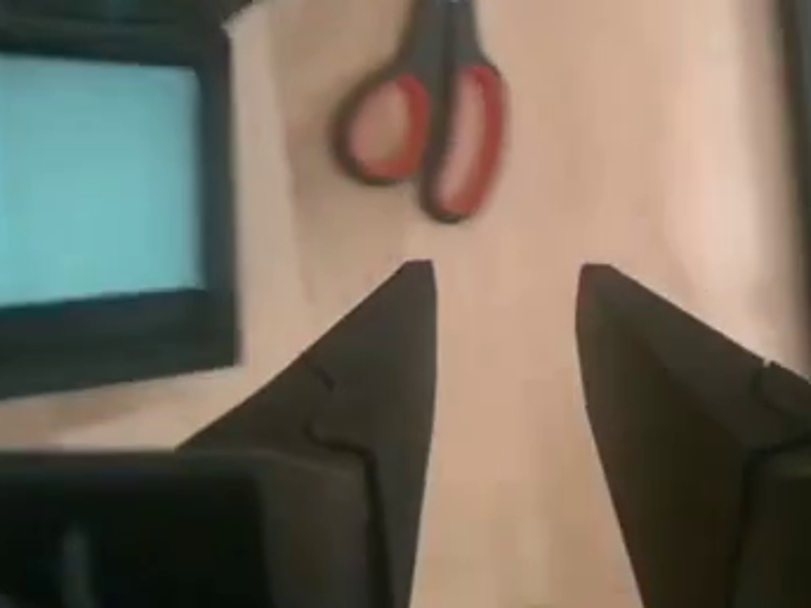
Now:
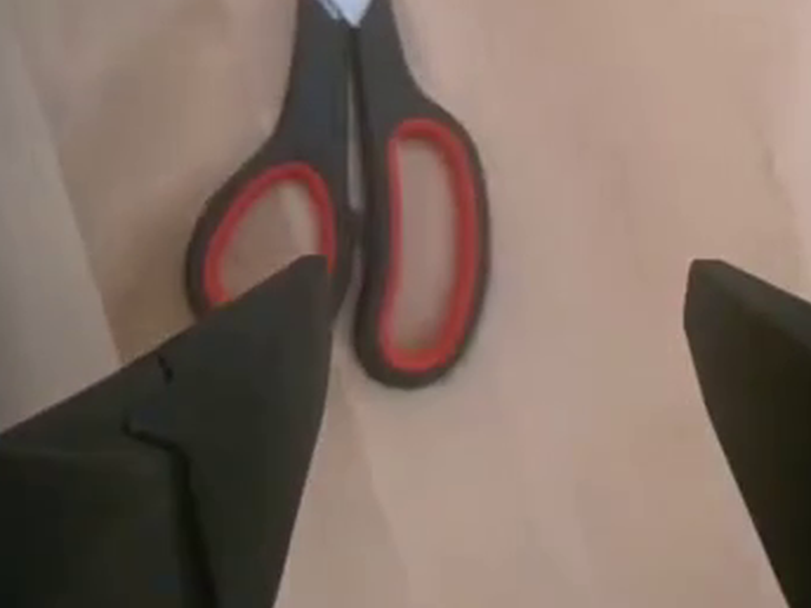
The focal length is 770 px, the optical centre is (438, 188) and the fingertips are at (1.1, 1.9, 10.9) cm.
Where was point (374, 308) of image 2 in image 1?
[434, 179]
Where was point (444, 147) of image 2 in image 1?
[487, 86]
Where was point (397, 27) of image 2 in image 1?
[476, 7]
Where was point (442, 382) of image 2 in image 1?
[460, 226]
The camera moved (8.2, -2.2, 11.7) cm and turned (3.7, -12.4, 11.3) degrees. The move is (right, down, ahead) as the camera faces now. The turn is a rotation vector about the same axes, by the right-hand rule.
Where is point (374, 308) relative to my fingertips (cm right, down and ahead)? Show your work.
Same point in image 1: (434, 179)
Lens distortion: small
With the camera's turn undone = (434, 179) rotated by (-3.7, 12.4, -11.3) degrees = (605, 213)
Disparity in x = 605 - 374 = 231 px
Pixels from centre = 605 - 438 = 167 px
Depth = (focal length * move right - pixels from centre * move ahead) / disparity = (770 * 8.2 - 167 * 11.7) / 231 = (6314 - 1953.9) / 231 = 4360.1 / 231 = 18.9 cm
Right of the camera = (x - centre x) * depth / focal length = (374 - 438) * 18.9 / 770 = -1.6 cm
Down from the camera = (y - centre y) * depth / focal length = (308 - 188) * 18.9 / 770 = 2.9 cm
Offset = (right, down, depth) - fingertips = (-1.6, 2.9, 18.9) - (1.1, 1.9, 10.9) = (-2.7, 1.0, 8.0) cm
Between the fingers? no
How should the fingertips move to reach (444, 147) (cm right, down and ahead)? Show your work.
Same point in image 1: (487, 86)
Lens distortion: small
With the camera's turn undone = (487, 86) rotated by (-3.7, 12.4, -11.3) degrees = (640, 109)
Disparity in x = 640 - 444 = 196 px
Pixels from centre = 640 - 438 = 202 px
Depth = (focal length * move right - pixels from centre * move ahead) / disparity = (770 * 8.2 - 202 * 11.7) / 196 = (6314 - 2363.4) / 196 = 3950.6 / 196 = 20.2 cm
Right of the camera = (x - centre x) * depth / focal length = (444 - 438) * 20.2 / 770 = 0.2 cm
Down from the camera = (y - centre y) * depth / focal length = (147 - 188) * 20.2 / 770 = -1.1 cm
Offset = (right, down, depth) - fingertips = (0.2, -1.1, 20.2) - (1.1, 1.9, 10.9) = (-0.9, -3.0, 9.3) cm
Between the fingers? no
